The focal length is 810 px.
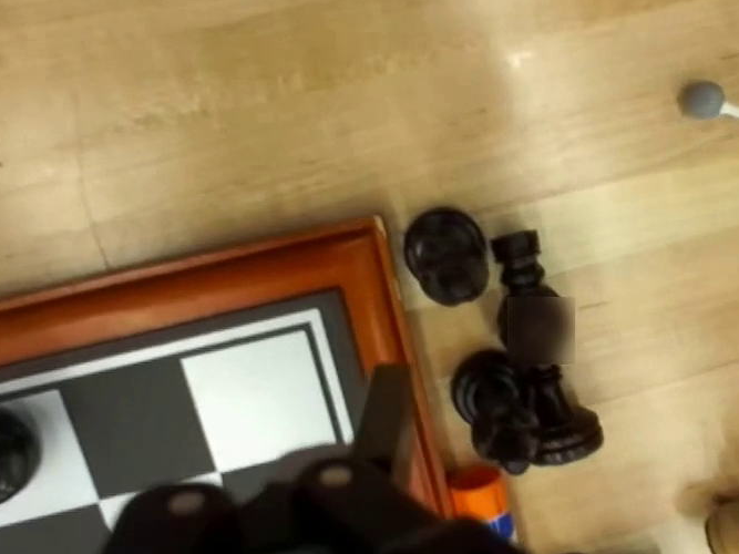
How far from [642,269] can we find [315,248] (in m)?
0.11

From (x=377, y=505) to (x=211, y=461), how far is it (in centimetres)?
18.6

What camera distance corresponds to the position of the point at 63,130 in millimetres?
278

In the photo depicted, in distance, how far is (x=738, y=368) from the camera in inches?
11.13

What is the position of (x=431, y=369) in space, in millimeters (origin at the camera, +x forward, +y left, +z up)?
(288, -22, -33)

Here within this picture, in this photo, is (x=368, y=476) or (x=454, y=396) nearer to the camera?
(x=368, y=476)

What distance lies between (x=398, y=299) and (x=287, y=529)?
16.4 cm

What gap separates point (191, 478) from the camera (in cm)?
29.0

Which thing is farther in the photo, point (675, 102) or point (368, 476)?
point (675, 102)

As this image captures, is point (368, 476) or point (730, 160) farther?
point (730, 160)

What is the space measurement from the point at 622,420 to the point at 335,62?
16.1 cm

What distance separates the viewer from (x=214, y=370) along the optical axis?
0.28 metres

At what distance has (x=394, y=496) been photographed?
111 mm

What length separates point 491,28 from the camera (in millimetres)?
267

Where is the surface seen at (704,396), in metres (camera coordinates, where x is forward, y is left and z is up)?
(0.285, -0.123, -0.044)

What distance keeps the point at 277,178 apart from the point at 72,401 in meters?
0.10

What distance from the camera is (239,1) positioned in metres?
0.27

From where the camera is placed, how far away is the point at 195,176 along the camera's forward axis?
0.916ft

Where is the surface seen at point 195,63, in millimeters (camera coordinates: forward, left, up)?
(273, 54, 68)

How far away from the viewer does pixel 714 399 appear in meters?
0.28

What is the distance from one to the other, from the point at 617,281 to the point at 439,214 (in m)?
0.07
